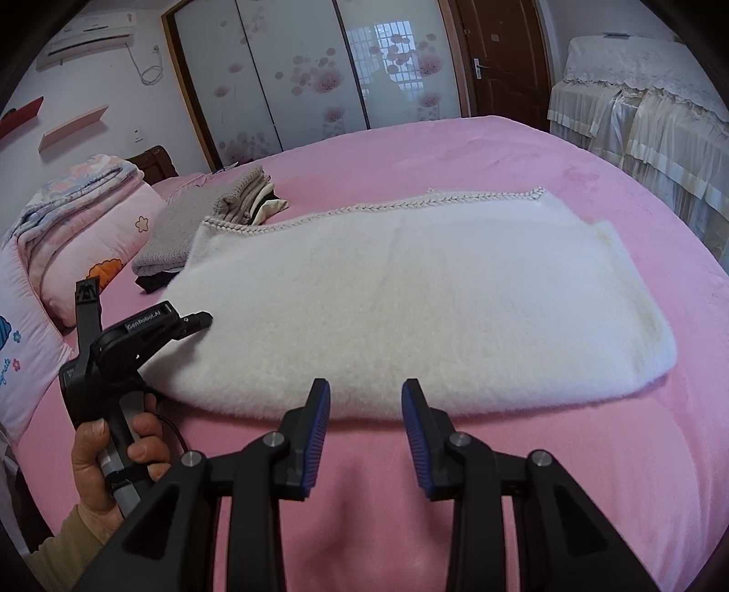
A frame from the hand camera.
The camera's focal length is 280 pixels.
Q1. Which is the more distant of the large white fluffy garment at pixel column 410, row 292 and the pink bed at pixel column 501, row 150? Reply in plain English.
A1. I think the pink bed.

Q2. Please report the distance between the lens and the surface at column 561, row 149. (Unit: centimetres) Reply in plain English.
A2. About 52.1 centimetres from the camera.

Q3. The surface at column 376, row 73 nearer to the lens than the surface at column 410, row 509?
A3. no

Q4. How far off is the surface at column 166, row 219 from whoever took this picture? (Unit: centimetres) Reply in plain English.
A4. Around 46.1 centimetres.

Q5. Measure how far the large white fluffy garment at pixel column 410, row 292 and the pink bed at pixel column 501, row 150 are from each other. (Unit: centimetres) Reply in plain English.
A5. About 58.6 centimetres.

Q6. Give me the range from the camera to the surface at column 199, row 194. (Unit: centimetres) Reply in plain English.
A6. Approximately 52.4 centimetres.

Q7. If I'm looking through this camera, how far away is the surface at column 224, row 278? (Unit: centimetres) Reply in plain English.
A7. Looks like 31.3 centimetres.

